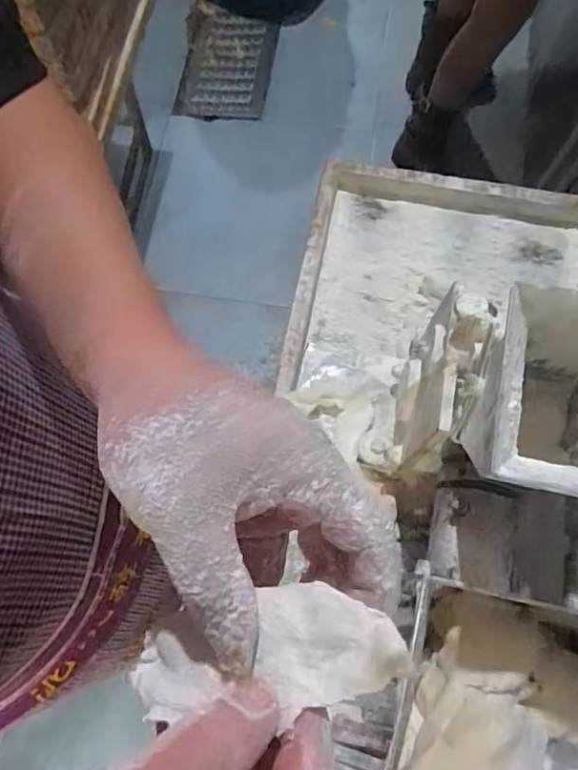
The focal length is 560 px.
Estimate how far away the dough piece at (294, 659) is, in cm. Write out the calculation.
Endpoints: (140, 701), (397, 626)
True size ≈ 9.6 cm
Apparent size = sqrt((397 - 140)^2 + (701 - 626)^2) = 268 px
Distance from the camera = focal length * true size / apparent size = 560 * 9.6 / 268 = 20.1 cm
